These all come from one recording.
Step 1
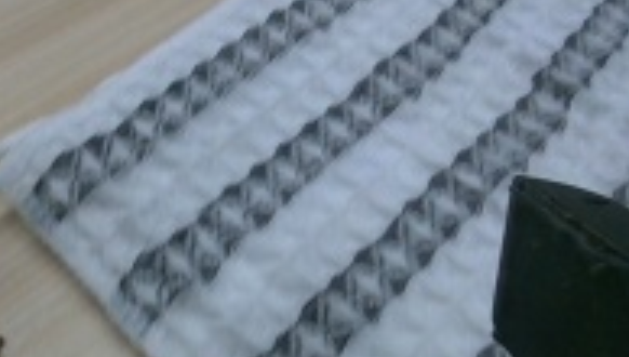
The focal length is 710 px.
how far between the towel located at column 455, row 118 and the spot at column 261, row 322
around 3.3 inches

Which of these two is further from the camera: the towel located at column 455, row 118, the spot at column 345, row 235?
the towel located at column 455, row 118

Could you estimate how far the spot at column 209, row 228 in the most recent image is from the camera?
around 6.8 inches

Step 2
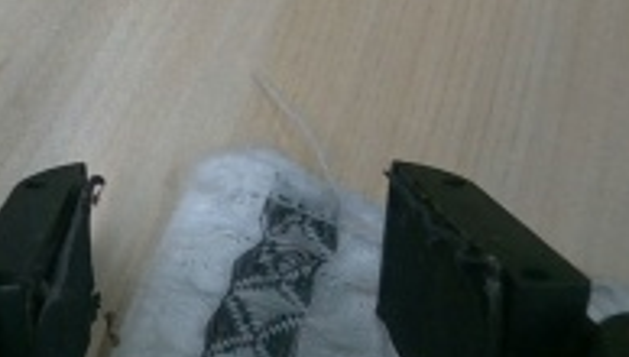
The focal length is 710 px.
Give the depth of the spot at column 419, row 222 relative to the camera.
around 3.4 inches

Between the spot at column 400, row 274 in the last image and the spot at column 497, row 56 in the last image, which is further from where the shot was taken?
the spot at column 497, row 56 in the last image

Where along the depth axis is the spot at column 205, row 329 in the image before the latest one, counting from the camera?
around 6.2 inches

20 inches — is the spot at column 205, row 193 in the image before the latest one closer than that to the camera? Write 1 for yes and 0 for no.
1

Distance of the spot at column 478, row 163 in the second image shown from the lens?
around 5.3 inches

